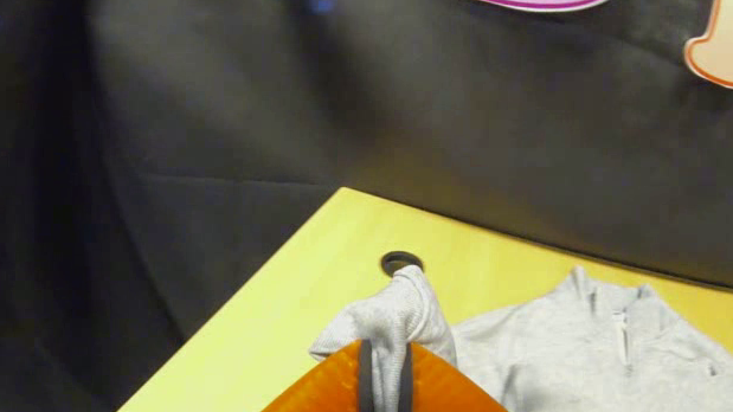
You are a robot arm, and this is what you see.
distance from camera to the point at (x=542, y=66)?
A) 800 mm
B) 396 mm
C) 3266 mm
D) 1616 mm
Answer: B
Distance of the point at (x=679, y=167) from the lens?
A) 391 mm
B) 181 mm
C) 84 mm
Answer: A
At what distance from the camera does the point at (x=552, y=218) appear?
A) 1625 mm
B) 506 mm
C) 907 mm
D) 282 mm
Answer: B
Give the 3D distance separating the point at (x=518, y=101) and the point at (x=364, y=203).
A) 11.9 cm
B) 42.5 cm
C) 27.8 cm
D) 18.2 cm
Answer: C
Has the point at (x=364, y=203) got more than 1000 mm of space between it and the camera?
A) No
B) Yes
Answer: A
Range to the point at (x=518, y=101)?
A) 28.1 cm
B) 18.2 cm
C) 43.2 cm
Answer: C
